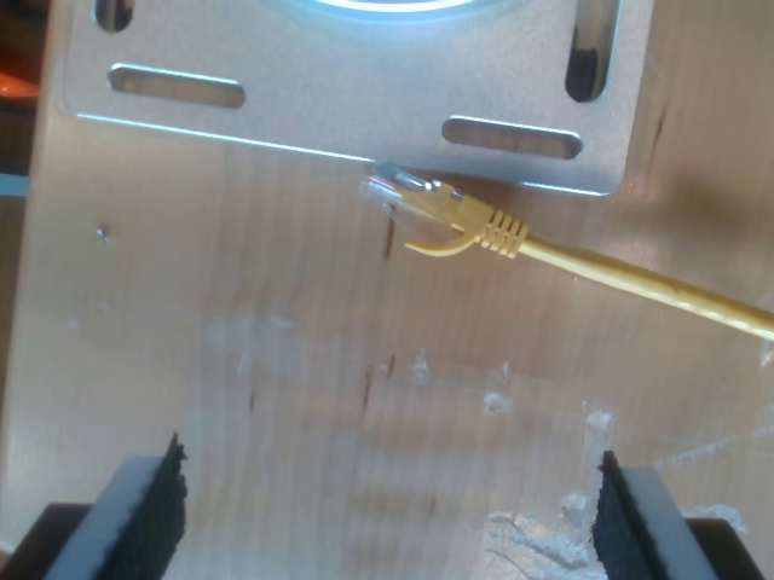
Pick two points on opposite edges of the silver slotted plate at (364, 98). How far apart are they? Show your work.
Physical size: about 12.9 cm
Opposite edges: (56, 97), (636, 97)
Apparent size = 636 - 56 = 580 px
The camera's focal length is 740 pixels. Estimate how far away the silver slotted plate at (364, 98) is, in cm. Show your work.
Distance from the camera = focal length * physical size / apparent size = 740 * 12.9 / 580 = 16.5 cm
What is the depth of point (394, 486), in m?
0.178
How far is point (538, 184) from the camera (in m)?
0.164
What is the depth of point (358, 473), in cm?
17.8
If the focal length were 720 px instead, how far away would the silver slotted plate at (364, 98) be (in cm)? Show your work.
Distance from the camera = focal length * physical size / apparent size = 720 * 12.9 / 580 = 16.0 cm
